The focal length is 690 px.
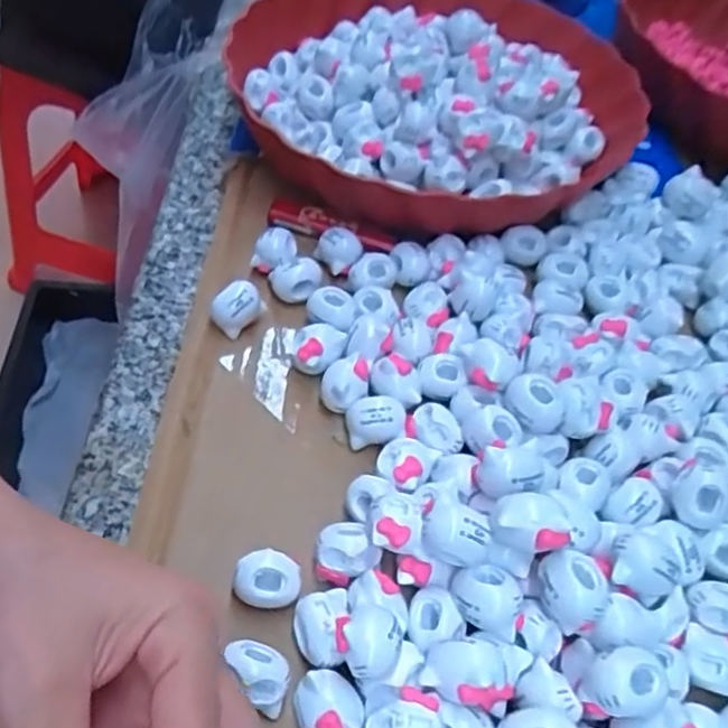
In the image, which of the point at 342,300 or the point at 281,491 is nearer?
the point at 281,491

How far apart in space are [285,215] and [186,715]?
0.28 m

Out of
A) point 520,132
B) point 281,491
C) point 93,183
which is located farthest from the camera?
point 93,183

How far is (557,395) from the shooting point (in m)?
0.30

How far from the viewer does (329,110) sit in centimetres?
41.5

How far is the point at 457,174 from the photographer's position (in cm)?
37.9

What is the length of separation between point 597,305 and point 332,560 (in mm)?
207

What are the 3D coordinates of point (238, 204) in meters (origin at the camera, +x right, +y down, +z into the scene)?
(-0.077, -0.095, 0.409)

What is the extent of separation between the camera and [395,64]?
0.39m

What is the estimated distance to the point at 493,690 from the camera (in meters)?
0.22

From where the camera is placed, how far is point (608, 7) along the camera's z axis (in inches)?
25.57

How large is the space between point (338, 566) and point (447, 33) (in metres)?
0.31

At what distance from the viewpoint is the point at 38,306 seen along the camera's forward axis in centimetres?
106.8

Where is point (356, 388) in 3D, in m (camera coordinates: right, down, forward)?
(-0.005, 0.011, 0.313)

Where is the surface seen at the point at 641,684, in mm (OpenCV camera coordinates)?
(87, 103, 231)

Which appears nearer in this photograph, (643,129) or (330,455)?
(330,455)

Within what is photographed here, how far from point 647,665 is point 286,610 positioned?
0.12m

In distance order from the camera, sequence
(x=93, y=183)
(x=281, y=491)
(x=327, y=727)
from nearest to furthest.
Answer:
(x=327, y=727)
(x=281, y=491)
(x=93, y=183)

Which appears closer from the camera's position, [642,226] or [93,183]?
[642,226]

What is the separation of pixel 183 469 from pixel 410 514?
10.3 cm

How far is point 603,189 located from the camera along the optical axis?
43.0 cm

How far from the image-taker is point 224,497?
28.4 centimetres

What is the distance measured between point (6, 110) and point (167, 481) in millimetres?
923
